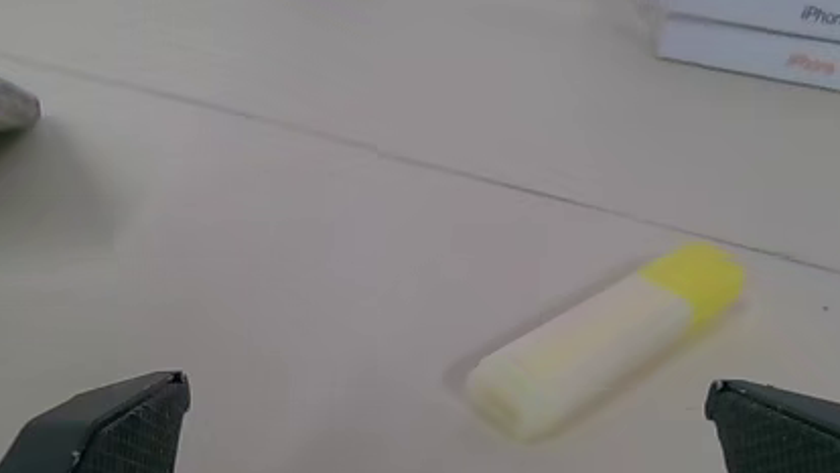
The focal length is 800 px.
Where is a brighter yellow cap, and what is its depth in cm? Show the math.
Position in the image: (698, 279)
Edges: (671, 252), (729, 306)
Size in pixels = sqrt((729 - 671)^2 + (306 - 252)^2) = 79 px
Physical size: about 2.5 cm
Depth = focal length * physical size / size in pixels = 800 * 2.5 / 79 = 25.3 cm
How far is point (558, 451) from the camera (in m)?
0.193
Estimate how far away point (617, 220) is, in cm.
30.4
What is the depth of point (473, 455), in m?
0.190
